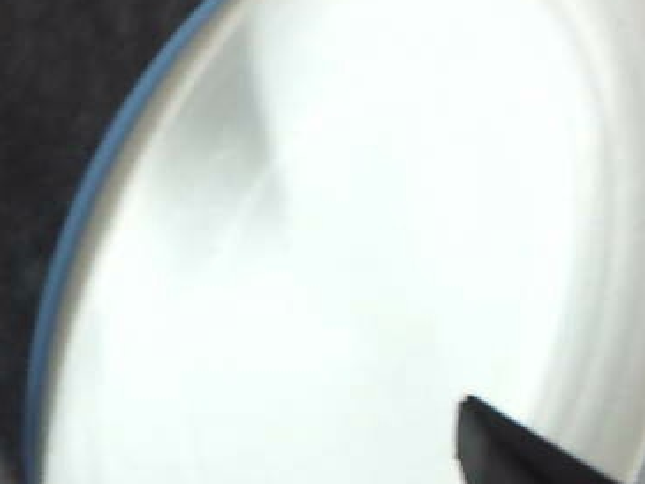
Which direction along each gripper axis, and how far, to get the fingertips on the white plate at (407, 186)?

Right 4.4 cm / up 1.3 cm / forward 7.9 cm

